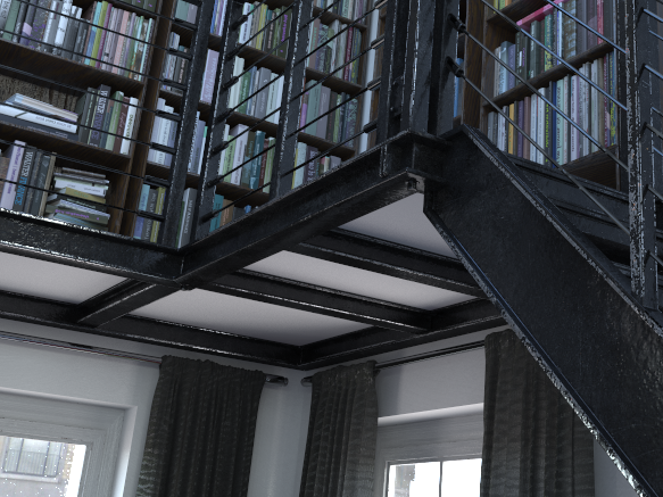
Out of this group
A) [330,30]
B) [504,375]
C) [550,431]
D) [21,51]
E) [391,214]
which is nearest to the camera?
[391,214]

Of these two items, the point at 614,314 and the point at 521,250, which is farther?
the point at 521,250

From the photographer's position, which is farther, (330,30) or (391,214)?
(330,30)

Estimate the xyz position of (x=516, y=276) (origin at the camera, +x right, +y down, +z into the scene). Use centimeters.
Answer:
(32, 5, 172)

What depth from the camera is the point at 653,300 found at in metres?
1.44

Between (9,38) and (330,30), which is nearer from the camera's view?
(9,38)

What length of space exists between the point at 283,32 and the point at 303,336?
122cm

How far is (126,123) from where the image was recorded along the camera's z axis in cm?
365

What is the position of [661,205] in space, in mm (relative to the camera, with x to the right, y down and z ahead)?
(740, -94, 2212)

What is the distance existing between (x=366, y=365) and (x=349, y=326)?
166 mm

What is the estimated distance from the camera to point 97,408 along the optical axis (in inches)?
150

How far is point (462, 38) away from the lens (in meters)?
3.10

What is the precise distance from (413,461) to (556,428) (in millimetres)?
1032

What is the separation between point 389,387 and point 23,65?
171 cm

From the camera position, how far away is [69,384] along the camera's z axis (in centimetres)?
364

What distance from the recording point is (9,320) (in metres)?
3.58

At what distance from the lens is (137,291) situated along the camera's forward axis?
310 centimetres

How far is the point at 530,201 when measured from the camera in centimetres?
170

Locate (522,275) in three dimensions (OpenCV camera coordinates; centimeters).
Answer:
(32, 5, 170)

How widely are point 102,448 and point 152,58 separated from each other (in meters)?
1.43

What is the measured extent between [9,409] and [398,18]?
2.21 m

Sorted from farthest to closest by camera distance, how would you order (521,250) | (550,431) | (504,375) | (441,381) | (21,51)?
(21,51) → (441,381) → (504,375) → (550,431) → (521,250)

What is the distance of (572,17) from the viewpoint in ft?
5.67
